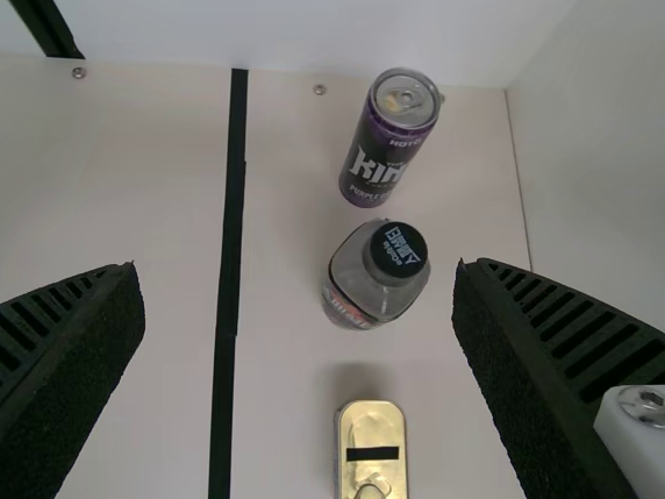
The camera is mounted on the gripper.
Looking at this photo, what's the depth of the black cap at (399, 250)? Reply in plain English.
Estimated at 29 centimeters.
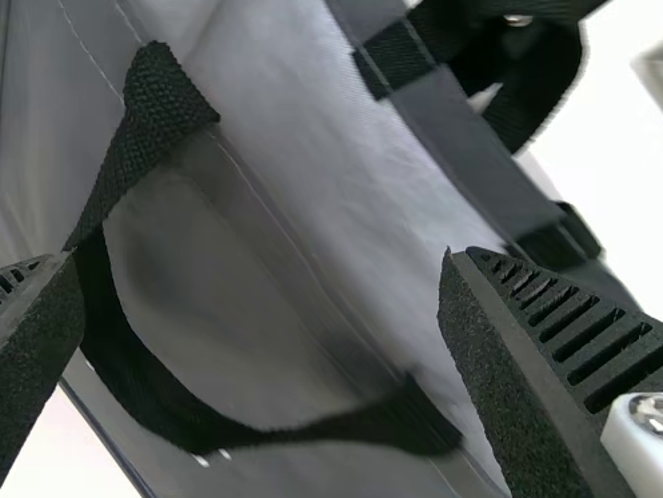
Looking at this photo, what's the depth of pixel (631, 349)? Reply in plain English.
Estimated at 8 centimeters.
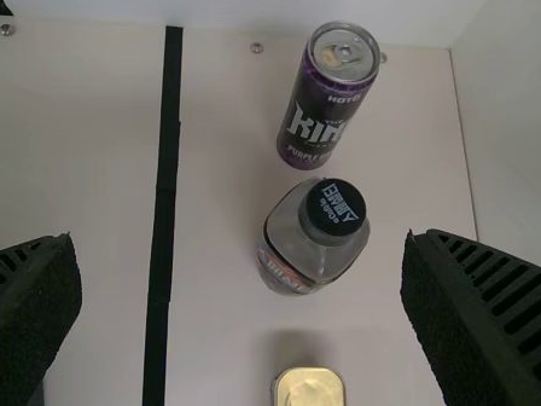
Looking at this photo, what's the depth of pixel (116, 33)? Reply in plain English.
Estimated at 50 centimeters.
